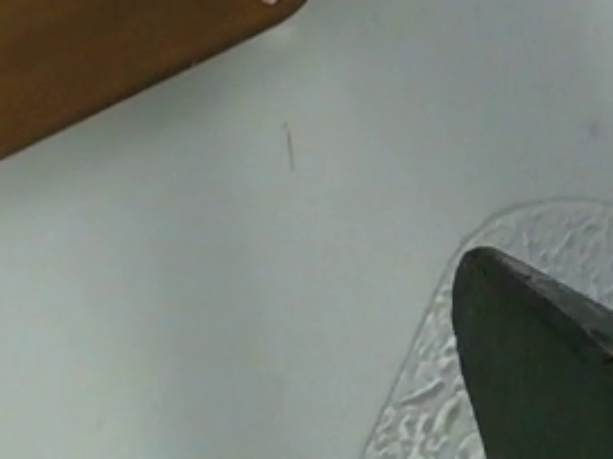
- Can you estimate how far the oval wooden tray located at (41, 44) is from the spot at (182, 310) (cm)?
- 15.0cm
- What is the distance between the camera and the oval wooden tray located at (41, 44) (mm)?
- 464mm
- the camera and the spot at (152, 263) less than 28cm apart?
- No
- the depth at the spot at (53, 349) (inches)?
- 17.1in
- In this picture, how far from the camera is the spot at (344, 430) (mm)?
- 419mm
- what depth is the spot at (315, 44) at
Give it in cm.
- 48.7cm
